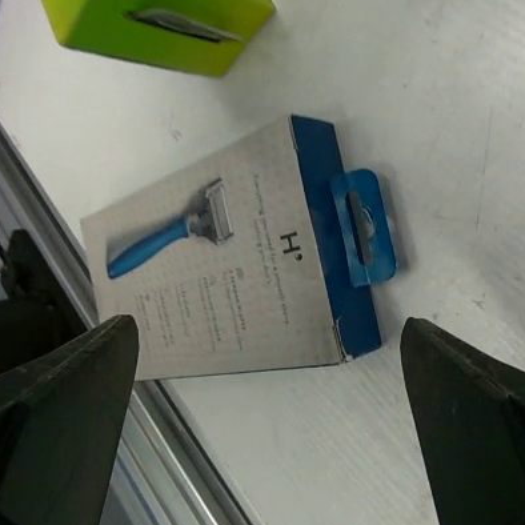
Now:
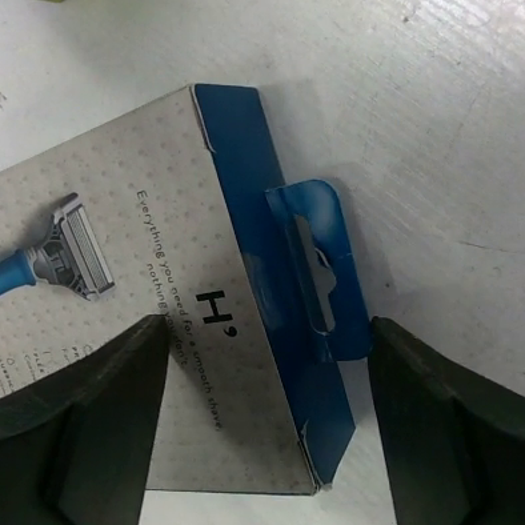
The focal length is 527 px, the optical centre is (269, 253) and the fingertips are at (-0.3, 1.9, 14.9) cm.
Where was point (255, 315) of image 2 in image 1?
[314, 246]
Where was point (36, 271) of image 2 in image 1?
[190, 228]
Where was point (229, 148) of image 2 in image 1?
[310, 151]
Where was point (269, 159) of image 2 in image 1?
[334, 163]
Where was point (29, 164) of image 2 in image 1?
[198, 163]
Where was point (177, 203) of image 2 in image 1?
[275, 181]
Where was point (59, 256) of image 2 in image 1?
[205, 218]
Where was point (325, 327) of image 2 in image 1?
[364, 261]
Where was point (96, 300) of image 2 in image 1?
[221, 245]
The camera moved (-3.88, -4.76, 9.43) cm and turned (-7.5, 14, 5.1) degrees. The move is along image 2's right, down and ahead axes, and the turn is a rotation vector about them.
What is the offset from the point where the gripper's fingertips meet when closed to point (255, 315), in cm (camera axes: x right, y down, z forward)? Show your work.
Match in image 1: (314, 246)
Lens distortion: small
With the camera's turn undone = (314, 246) rotated by (7.5, -14, -5.1) degrees = (180, 178)
Shift in y = 178 − 315 = -137 px
Pixels from centre = 178 − 253 = -75 px
Depth = (focal length × move down − pixels from centre × move ahead) ÷ shift = (527 × (-4.76) − (-75) × 9.43) ÷ (-137) = (-2508.52 − (-707.25)) ÷ (-137) = -1801.27 ÷ (-137) = 13.1 cm
Right of the camera = (x − centre x) × depth ÷ focal length = (255 − 269) × 13.1 ÷ 527 = -0.3 cm
Down from the camera = (y − centre y) × depth ÷ focal length = (315 − 253) × 13.1 ÷ 527 = 1.5 cm
Offset = (right, down, depth) − fingertips = (-0.3, 1.5, 13.1) − (-0.3, 1.9, 14.9) = (0.0, -0.4, -1.8) cm
Is that point where the fingertips would close? maybe
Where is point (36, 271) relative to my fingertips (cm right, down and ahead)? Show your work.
Match in image 1: (190, 228)
Lens distortion: small
With the camera's turn undone = (190, 228) rotated by (7.5, -14, -5.1) degrees = (43, 167)
Shift in y = 167 − 271 = -104 px
Pixels from centre = 167 − 253 = -86 px
Depth = (focal length × move down − pixels from centre × move ahead) ÷ shift = (527 × (-4.76) − (-86) × 9.43) ÷ (-104) = (-2508.52 − (-810.98)) ÷ (-104) = -1697.54 ÷ (-104) = 16.3 cm
Right of the camera = (x − centre x) × depth ÷ focal length = (36 − 269) × 16.3 ÷ 527 = -7.2 cm
Down from the camera = (y − centre y) × depth ÷ focal length = (271 − 253) × 16.3 ÷ 527 = 0.6 cm
Offset = (right, down, depth) − fingertips = (-7.2, 0.6, 16.3) − (-0.3, 1.9, 14.9) = (-6.9, -1.3, 1.4) cm
Is that point where the fingertips would close? no
